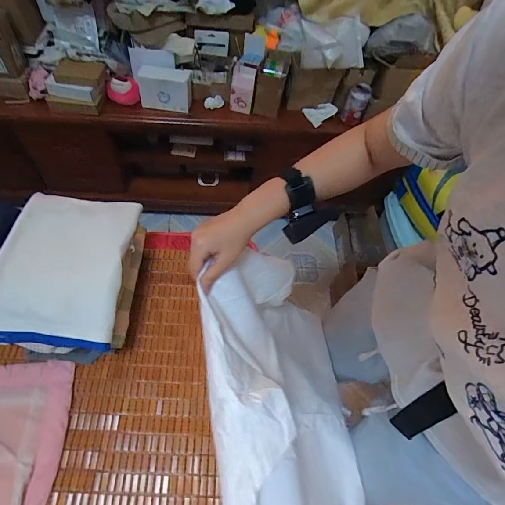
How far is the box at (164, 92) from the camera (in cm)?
103.8
